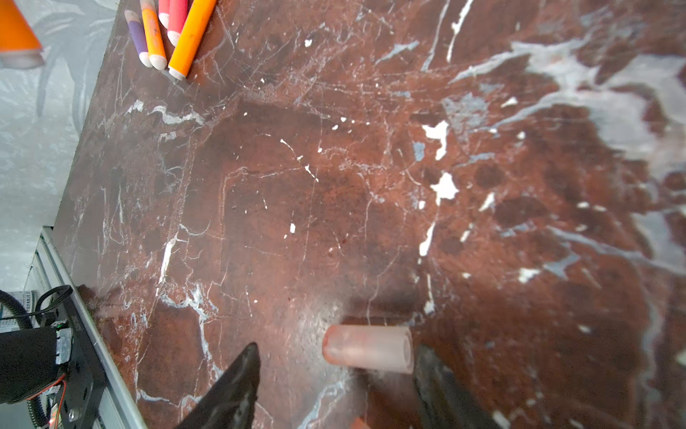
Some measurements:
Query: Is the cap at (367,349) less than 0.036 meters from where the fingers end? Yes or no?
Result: yes
